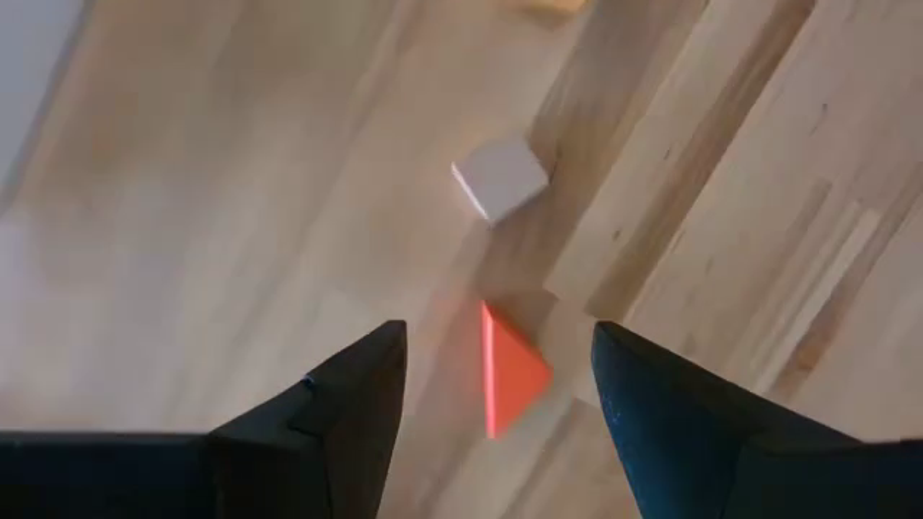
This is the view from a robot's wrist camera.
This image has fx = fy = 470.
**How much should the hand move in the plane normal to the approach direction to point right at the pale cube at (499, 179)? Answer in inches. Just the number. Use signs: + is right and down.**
0.1, -0.9

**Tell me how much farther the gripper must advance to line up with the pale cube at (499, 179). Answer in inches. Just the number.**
3.5

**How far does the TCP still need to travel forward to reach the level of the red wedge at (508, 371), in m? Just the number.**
0.082

